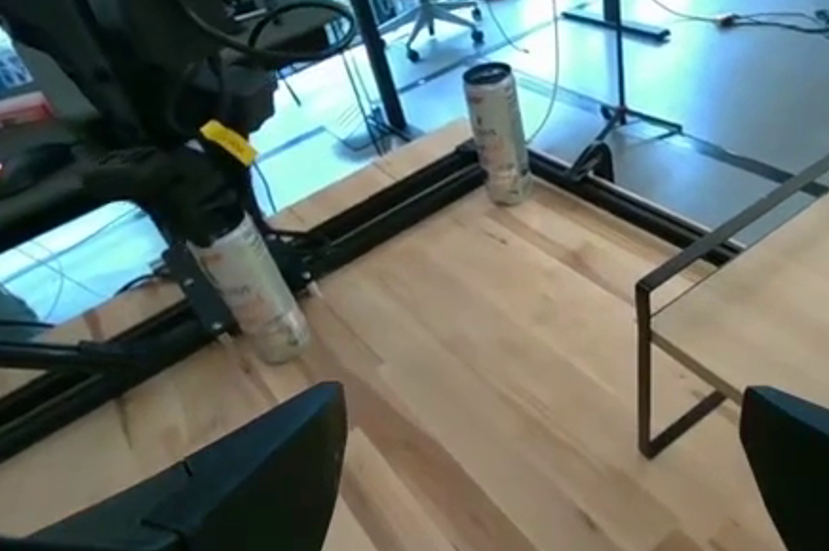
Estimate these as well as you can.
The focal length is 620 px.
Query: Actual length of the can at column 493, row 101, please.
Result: 0.164 metres.
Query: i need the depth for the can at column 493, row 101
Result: 0.665 metres.
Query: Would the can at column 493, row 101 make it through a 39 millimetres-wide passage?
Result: No.
